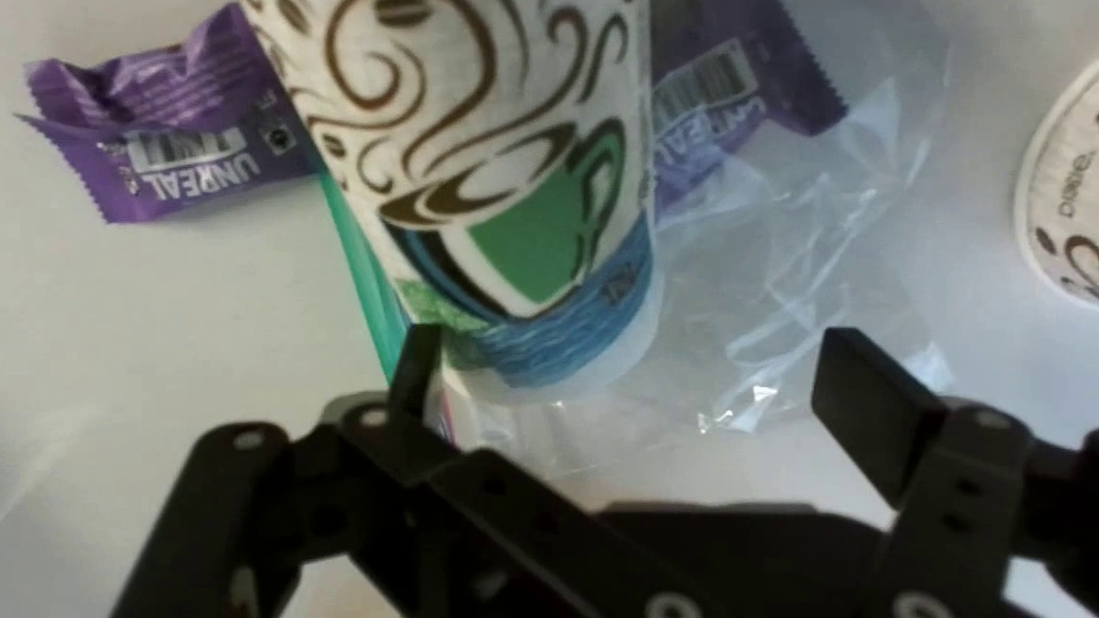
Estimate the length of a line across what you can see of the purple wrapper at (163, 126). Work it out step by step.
True size ≈ 4.1 cm
Edges: (142, 53), (187, 206)
Size in the image = sqrt((187 - 142)^2 + (206 - 53)^2) = 159 px
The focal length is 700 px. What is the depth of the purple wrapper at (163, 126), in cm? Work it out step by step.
Distance from the camera = focal length * true size / size in the image = 700 * 4.1 / 159 = 18.1 cm
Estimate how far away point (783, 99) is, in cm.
17.0
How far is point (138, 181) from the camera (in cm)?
19.1
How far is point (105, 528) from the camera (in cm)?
26.0
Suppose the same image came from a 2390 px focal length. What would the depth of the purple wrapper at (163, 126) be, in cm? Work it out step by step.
Distance from the camera = focal length * true size / size in the image = 2390 * 4.1 / 159 = 61.6 cm
